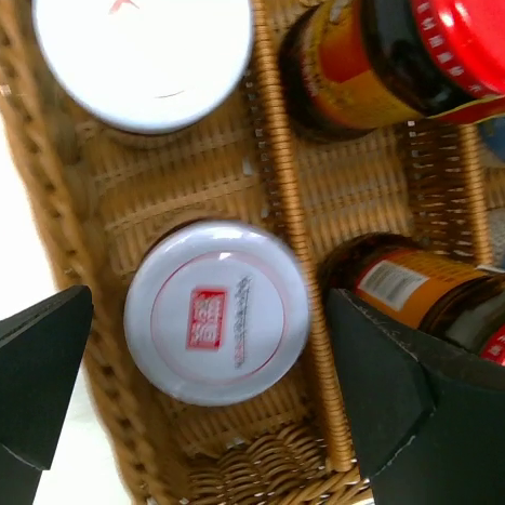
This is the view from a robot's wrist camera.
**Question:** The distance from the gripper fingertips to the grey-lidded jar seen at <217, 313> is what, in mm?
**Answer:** approx 13 mm

